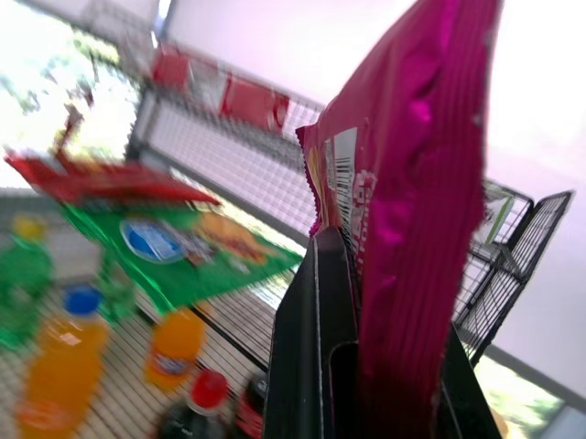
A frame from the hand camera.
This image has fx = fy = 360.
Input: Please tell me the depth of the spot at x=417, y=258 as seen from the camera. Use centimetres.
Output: I'd estimate 5 cm.
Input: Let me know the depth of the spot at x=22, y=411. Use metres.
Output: Close to 0.33 m.
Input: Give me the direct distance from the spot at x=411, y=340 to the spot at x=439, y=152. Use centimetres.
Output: Roughly 3 cm.
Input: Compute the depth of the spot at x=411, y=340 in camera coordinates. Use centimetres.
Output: Approximately 6 cm.
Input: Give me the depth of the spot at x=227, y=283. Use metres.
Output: About 0.34 m.
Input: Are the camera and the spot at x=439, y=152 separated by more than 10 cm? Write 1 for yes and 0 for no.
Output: 0
